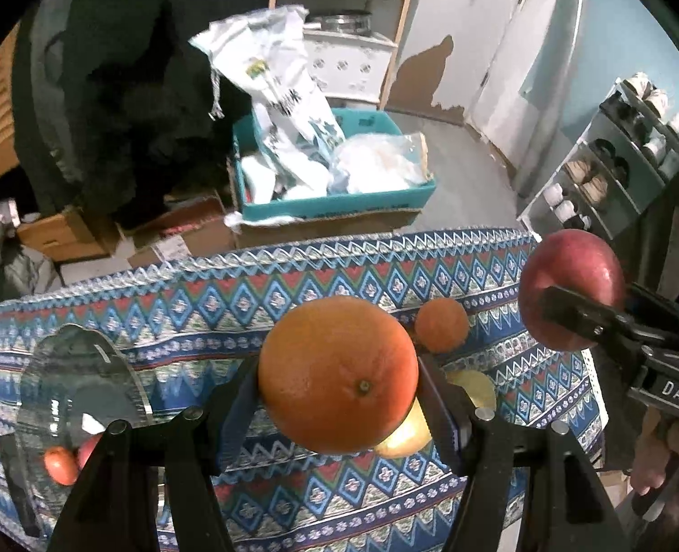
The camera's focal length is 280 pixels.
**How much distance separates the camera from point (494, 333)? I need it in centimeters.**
I'd estimate 34.1 centimeters.

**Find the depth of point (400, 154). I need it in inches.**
Point (400, 154) sits about 17.8 inches away.

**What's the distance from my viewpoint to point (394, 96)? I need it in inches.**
Maybe 52.7 inches.

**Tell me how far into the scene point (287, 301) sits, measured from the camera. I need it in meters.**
0.294 meters or so.

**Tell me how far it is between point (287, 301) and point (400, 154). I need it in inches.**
I get 13.1 inches.

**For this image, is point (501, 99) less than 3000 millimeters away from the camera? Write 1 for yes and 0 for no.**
1

